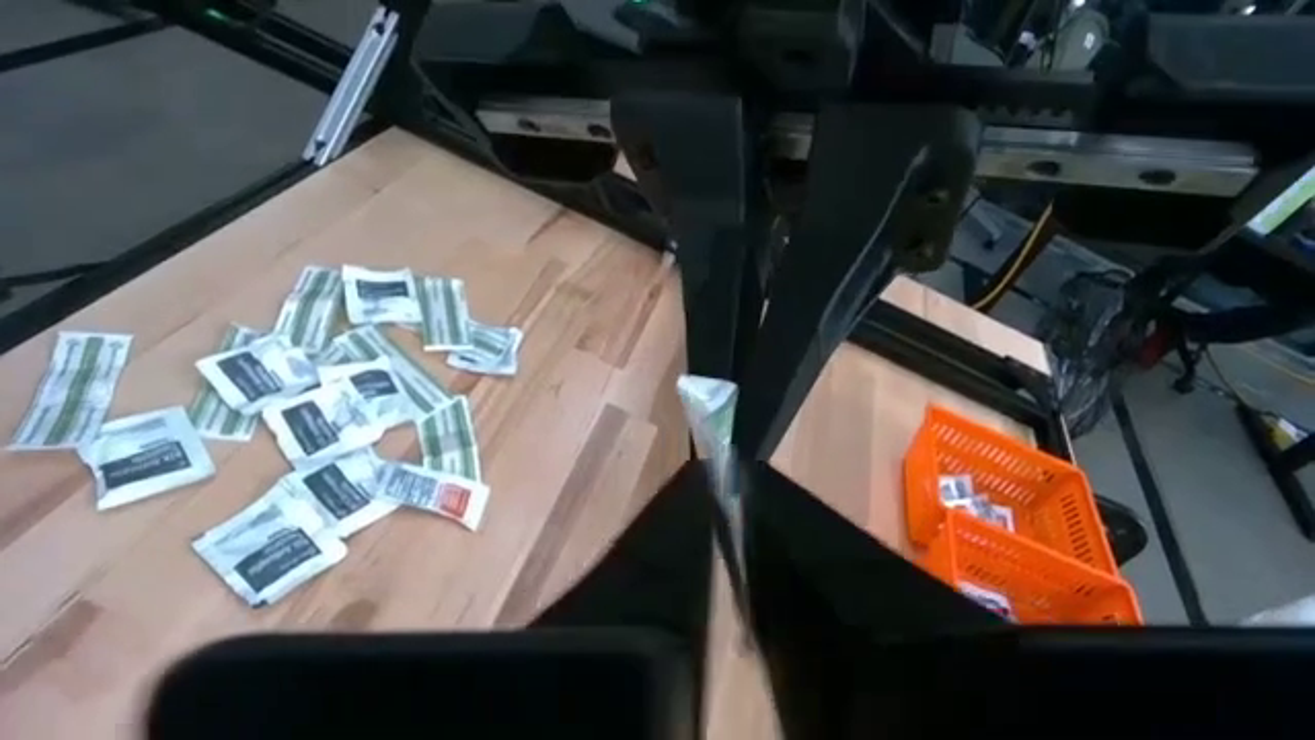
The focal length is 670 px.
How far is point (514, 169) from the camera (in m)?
0.195
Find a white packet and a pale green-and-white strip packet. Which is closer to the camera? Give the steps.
White packet: at (148, 455), depth ≈ 35.7 cm
Pale green-and-white strip packet: at (448, 445), depth ≈ 42.8 cm
Depths: 35.7 < 42.8
Closer: white packet
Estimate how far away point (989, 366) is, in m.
0.710
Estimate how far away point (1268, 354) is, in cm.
291.2
